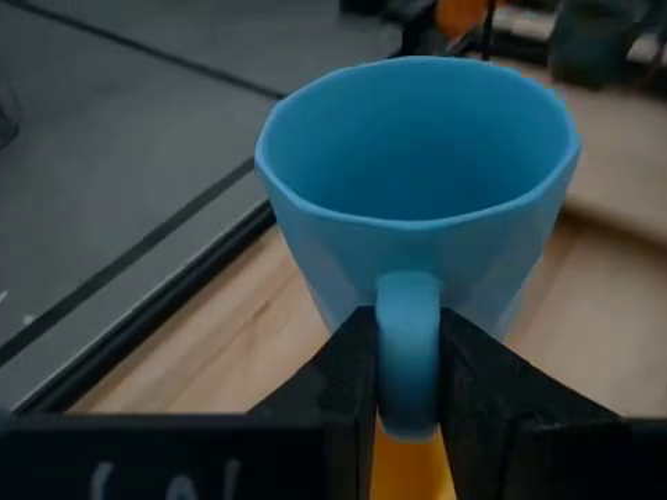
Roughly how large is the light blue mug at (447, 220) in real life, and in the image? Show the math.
Physical span ≈ 9.7 cm
Opposite edges: (373, 62), (501, 335)
Span in the image = √((501 − 373)² + (335 − 62)²) = 302 px
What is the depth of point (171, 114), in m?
2.299
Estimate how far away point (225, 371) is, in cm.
37.4
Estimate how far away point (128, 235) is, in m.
1.730
